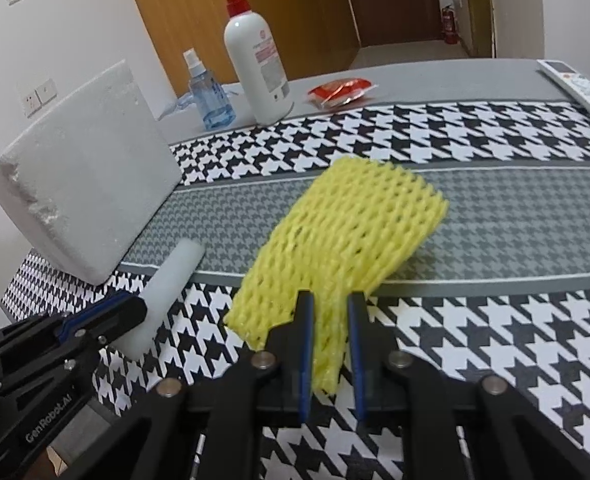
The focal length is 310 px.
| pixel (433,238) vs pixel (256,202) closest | pixel (433,238) |
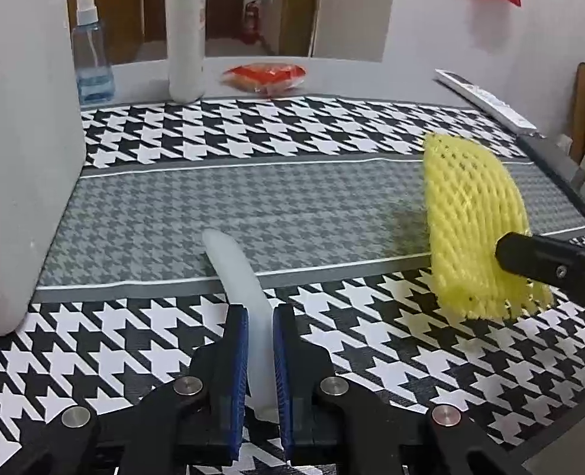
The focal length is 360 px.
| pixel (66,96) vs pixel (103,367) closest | pixel (103,367) |
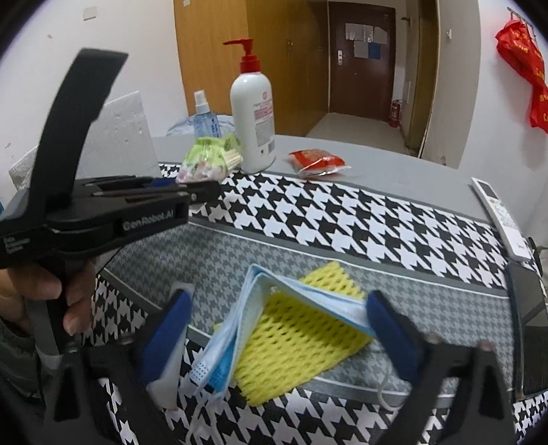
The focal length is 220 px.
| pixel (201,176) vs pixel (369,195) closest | pixel (201,176) |
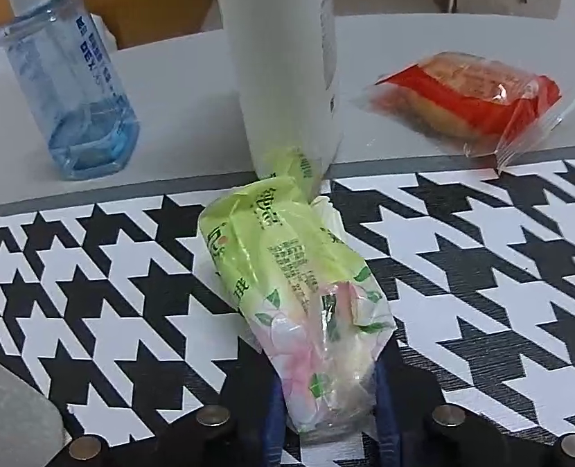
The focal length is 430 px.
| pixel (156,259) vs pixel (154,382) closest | pixel (154,382) |
